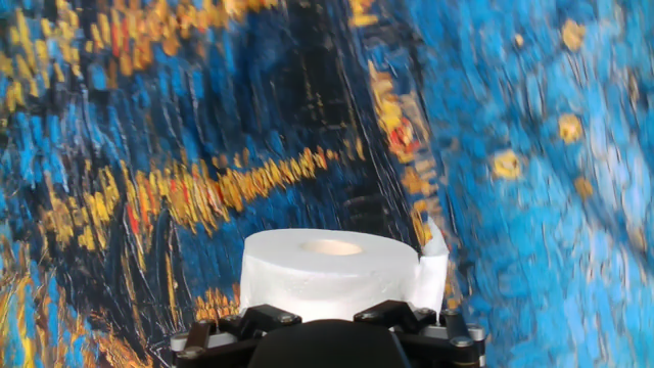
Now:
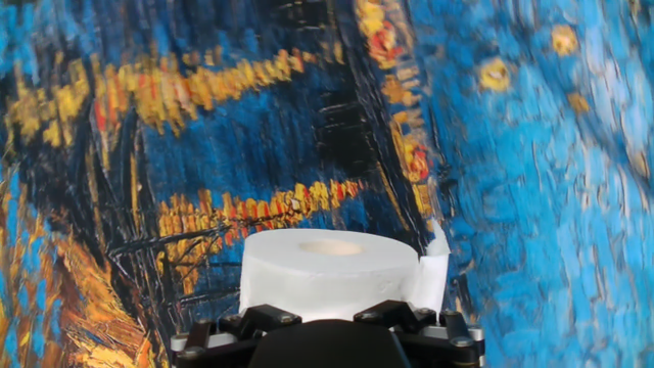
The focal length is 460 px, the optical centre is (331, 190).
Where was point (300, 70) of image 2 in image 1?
[324, 166]
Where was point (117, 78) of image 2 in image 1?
[147, 183]
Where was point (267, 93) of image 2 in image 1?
[293, 190]
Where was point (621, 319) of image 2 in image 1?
out of view
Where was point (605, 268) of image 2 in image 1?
[607, 333]
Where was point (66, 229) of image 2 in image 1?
[107, 327]
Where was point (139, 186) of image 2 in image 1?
[175, 284]
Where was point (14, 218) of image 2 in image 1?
[55, 319]
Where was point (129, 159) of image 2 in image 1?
[164, 259]
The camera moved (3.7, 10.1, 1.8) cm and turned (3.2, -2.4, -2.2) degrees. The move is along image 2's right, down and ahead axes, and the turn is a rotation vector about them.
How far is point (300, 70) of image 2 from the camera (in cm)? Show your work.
Match in image 1: (324, 166)
Lens distortion: small
Corrected for the turn = (324, 166) rotated by (-3.2, 2.4, 2.2) degrees = (344, 192)
Parallax in y = 192 - 70 = 122 px
Pixels from centre = 192 - 190 = 2 px
Depth = (focal length · move down - pixels from centre · move ahead) / parallax = (460 · 10.1 - 2 · 1.8) / 122 = (4646 - 3.6) / 122 = 4642.4 / 122 = 38.1 cm
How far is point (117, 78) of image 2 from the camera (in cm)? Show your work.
Match in image 1: (147, 183)
Lens distortion: small
Corrected for the turn = (147, 183) rotated by (-3.2, 2.4, 2.2) degrees = (169, 202)
Parallax in y = 202 - 78 = 124 px
Pixels from centre = 202 - 190 = 12 px
Depth = (focal length · move down - pixels from centre · move ahead) / parallax = (460 · 10.1 - 12 · 1.8) / 124 = (4646 - 21.6) / 124 = 4624.4 / 124 = 37.3 cm
